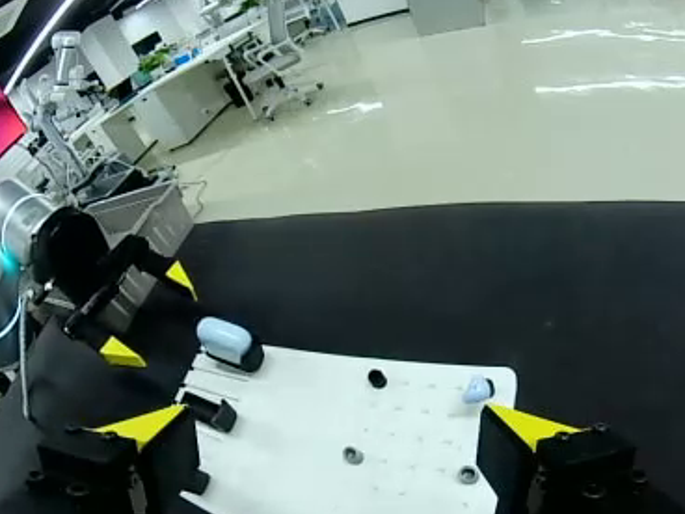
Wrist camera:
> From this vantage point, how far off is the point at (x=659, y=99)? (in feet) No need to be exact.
5
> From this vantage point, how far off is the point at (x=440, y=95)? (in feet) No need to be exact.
8
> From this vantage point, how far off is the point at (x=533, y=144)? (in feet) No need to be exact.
5
